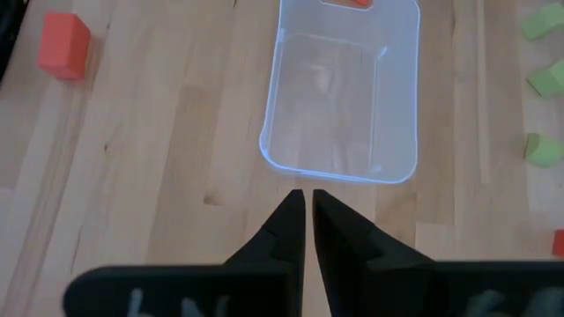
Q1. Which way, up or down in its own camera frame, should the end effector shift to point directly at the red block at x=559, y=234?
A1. Down.

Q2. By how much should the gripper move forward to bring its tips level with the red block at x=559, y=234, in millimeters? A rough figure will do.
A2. 187 mm.

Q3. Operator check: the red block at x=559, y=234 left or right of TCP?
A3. Right.

